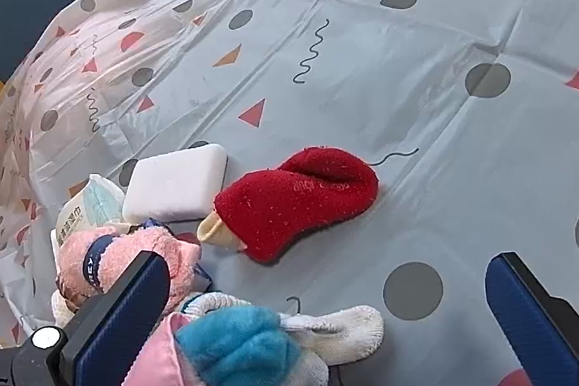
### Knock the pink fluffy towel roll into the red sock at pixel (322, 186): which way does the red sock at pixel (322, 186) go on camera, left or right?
right

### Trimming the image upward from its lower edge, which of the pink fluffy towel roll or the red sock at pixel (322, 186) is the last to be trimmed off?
the red sock

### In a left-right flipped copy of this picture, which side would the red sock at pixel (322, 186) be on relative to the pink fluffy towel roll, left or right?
left

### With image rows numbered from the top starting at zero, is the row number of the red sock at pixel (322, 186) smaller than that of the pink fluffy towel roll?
yes

